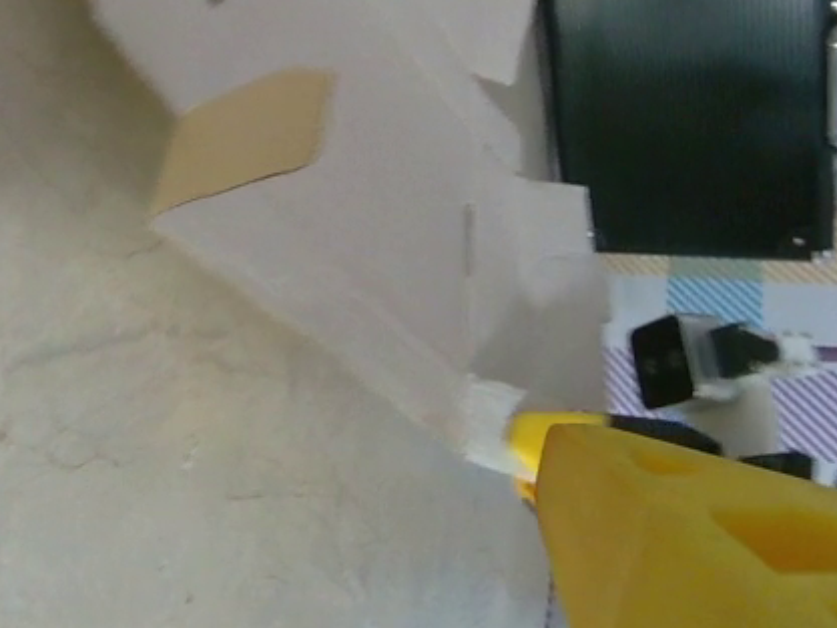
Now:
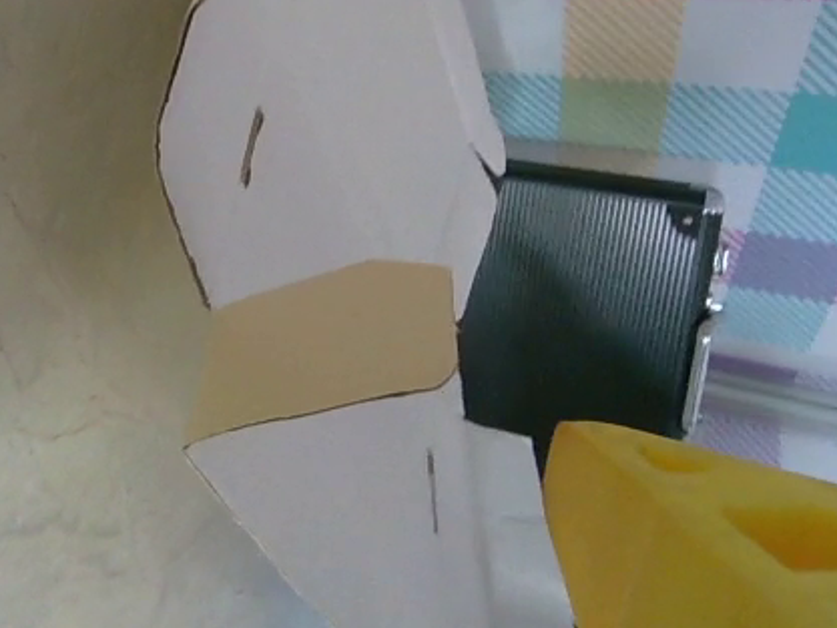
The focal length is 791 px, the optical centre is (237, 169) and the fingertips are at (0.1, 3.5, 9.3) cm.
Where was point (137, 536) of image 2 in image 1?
[247, 336]
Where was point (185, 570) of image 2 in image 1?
[311, 361]
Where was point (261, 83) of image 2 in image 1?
out of view
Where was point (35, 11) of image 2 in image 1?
out of view
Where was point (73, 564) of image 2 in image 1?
[186, 363]
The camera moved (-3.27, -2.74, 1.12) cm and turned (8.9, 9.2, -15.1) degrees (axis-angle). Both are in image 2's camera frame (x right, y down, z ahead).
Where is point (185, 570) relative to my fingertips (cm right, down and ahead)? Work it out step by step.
Match in image 1: (311, 361)
Lens distortion: small
Corrected for the turn = (311, 361) rotated by (-8.9, -9.2, 15.1) degrees = (113, 494)
Disparity in y = 494 − 570 = -76 px
Pixels from centre = 494 − 169 = 325 px
Depth = (focal length × move down − pixels from centre × move ahead) / disparity = (791 × (-2.74) − 325 × 1.12) / (-76) = (-2167.34 − 364) / (-76) = -2531.34 / (-76) = 33.3 cm
Right of the camera ≈ -2.2 cm
Down from the camera ≈ 17.1 cm
From the fingertips = (right, down, depth) − fingertips = (-2.2, 17.1, 33.3) − (0.1, 3.5, 9.3) = (-2.3, 13.6, 24.0) cm
Between the fingers? no
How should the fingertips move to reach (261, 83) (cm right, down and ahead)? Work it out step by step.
Match in image 1: out of view, so can't triangulate
Depth ≈ 30.8 cm
Right of the camera = (x − centre x) × depth / focal length = (261 − 237) × 30.8 / 791 = 0.9 cm
Down from the camera = (y − centre y) × depth / focal length = (83 − 169) × 30.8 / 791 = -3.3 cm
From the fingertips = (right, down, depth) − fingertips = (0.9, -3.3, 30.8) − (0.1, 3.5, 9.3) = (0.8, -6.8, 21.5) cm
Between the fingers? no
